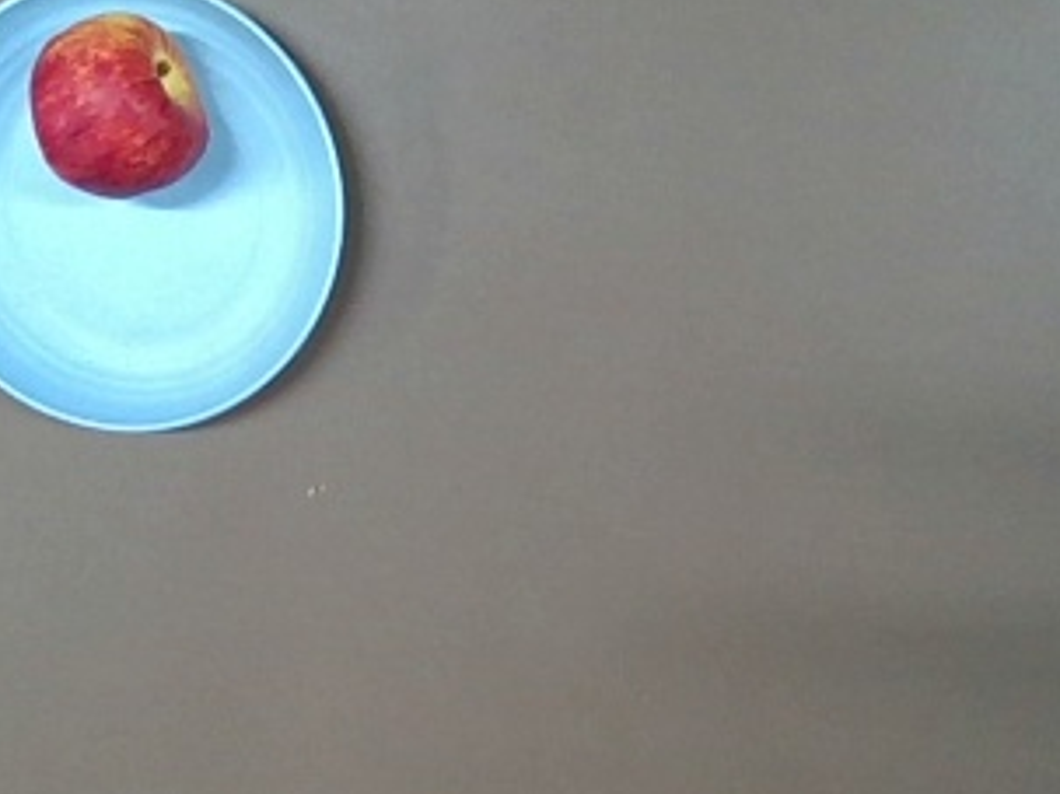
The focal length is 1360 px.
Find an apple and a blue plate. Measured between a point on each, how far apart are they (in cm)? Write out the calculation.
Apple: at (124, 131), depth ≈ 51.5 cm
Blue plate: at (155, 309), depth ≈ 62.3 cm
Difference across the image ≈ 5.5 cm
Depth difference = 62.3 − 51.5 = 10.8 cm
Distance = √(difference across the image² + depth difference²) = √(5.5² + 10.8²) = 12.1 cm
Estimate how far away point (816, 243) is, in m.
0.605
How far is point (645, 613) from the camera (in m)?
0.647
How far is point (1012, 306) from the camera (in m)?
0.605
